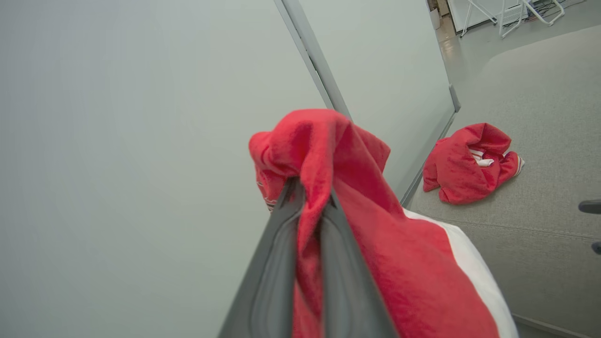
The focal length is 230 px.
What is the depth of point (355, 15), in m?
0.799
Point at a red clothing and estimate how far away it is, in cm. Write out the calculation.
Location: (466, 180)
Edge pixels: (451, 135), (485, 197)
Span in pixels = sqrt((485 - 451)^2 + (197 - 135)^2) = 71 px
True span ≈ 13.3 cm
Distance from the camera = focal length * true span / span in pixels = 230 * 13.3 / 71 = 43.1 cm
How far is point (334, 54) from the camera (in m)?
0.723
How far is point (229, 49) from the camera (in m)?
0.488
